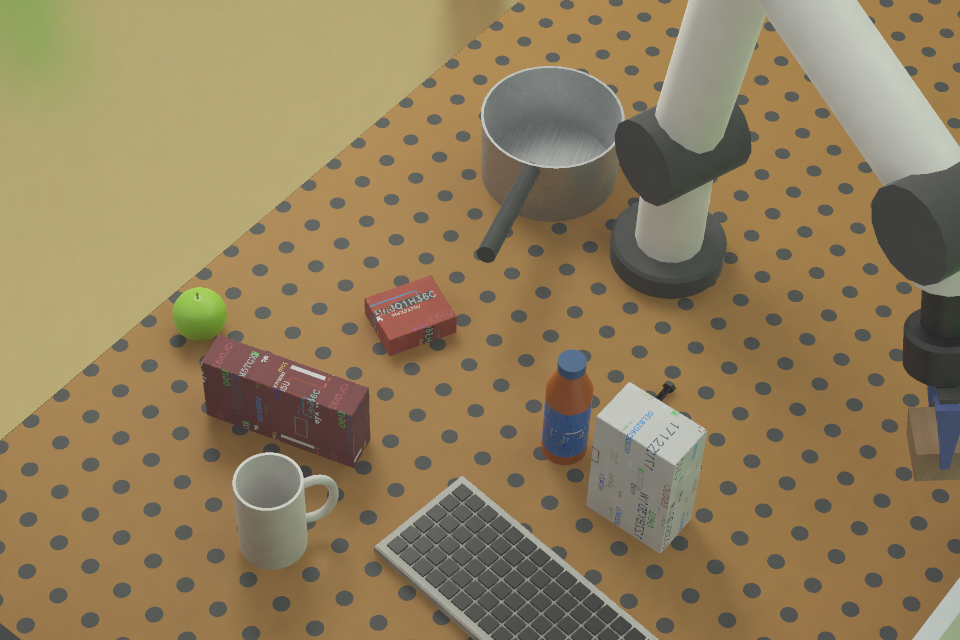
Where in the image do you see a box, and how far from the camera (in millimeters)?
[645, 467], 2093 millimeters

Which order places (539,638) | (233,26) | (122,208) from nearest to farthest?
(539,638), (122,208), (233,26)

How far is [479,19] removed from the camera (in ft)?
12.49

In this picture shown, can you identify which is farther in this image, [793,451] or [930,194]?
[793,451]

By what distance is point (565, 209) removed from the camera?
2.46m

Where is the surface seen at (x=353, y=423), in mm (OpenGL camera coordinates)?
(-133, -109, -2179)

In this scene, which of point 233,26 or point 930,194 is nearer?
point 930,194

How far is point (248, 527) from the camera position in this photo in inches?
82.90

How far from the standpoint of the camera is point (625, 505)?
2.16 meters

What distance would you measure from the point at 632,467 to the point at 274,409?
15.48 inches

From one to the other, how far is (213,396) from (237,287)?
0.633ft

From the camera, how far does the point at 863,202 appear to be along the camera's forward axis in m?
2.51

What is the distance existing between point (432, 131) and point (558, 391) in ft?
1.72

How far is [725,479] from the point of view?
2243 mm

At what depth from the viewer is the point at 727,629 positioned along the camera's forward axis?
2124mm

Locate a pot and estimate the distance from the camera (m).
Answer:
[547, 135], 2.559 m

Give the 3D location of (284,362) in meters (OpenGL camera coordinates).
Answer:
(-0.208, -0.045, -2.209)

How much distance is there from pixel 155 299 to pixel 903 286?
1.39 m

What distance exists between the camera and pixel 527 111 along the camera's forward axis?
255.3 cm
